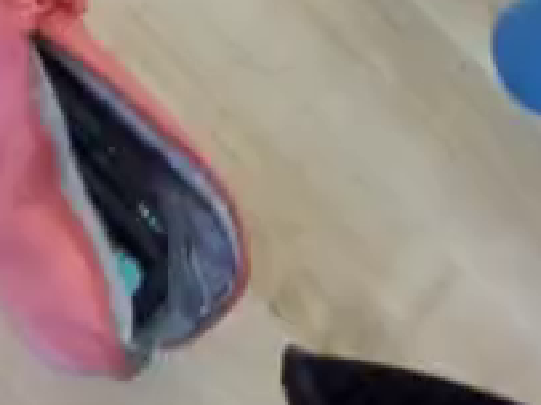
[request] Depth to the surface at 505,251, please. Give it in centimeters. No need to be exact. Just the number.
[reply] 56
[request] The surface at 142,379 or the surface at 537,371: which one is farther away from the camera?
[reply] surface at 537,371
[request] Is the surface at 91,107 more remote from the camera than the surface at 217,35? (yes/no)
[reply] No.
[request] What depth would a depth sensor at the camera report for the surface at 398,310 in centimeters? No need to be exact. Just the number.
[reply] 53
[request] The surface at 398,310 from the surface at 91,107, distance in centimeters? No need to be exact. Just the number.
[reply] 20
